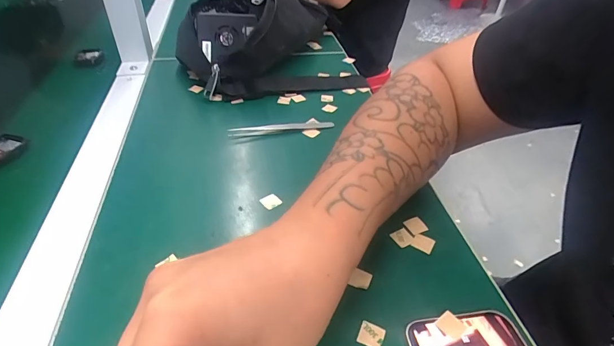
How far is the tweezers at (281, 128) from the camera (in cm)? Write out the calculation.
Edge pixels: (227, 132), (334, 123)
Actual size across the view ≈ 11.8 cm
Size in the image = sqrt((334 - 227)^2 + (132 - 123)^2) = 107 px
Focal length ≈ 360 px
Depth = focal length * actual size / size in the image = 360 * 11.8 / 107 = 39.7 cm
